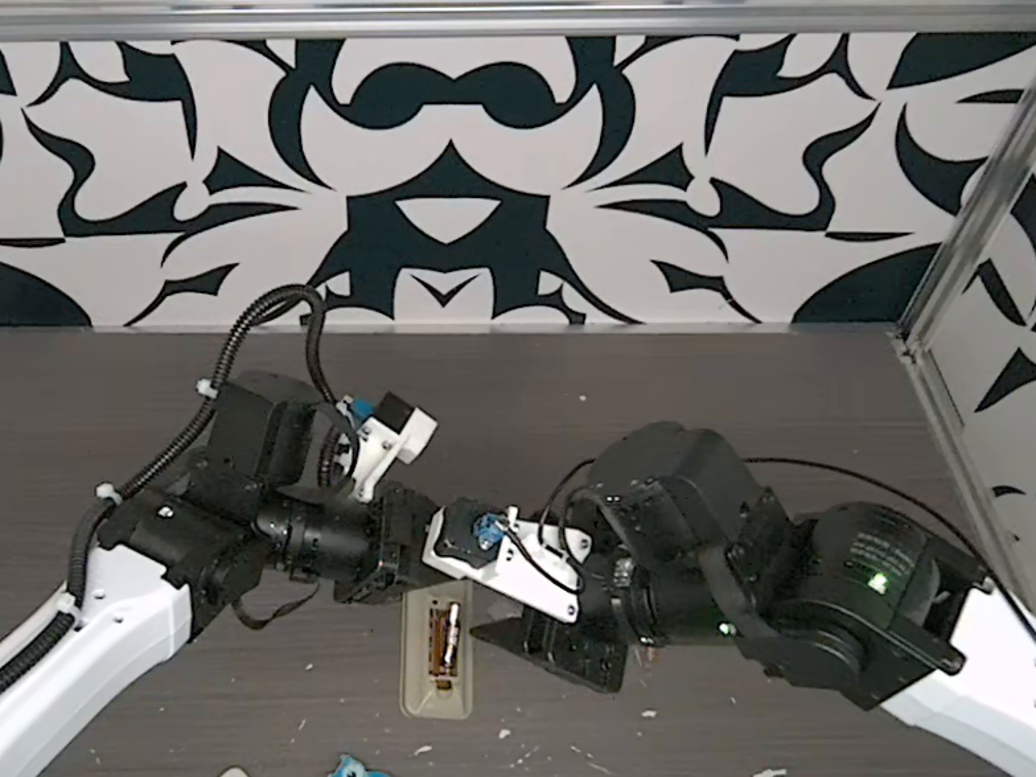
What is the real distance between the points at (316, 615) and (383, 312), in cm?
65.5
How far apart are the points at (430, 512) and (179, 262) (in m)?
0.635
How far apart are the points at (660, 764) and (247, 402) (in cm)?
54.0
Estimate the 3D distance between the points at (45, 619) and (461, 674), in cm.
28.4
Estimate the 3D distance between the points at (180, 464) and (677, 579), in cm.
31.1
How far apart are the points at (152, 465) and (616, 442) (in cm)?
28.9
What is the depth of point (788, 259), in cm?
120.7
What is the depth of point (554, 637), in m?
0.553
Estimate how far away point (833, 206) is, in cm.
114.4
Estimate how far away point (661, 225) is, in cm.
116.2
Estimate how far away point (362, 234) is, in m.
1.173
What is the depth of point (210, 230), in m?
1.169
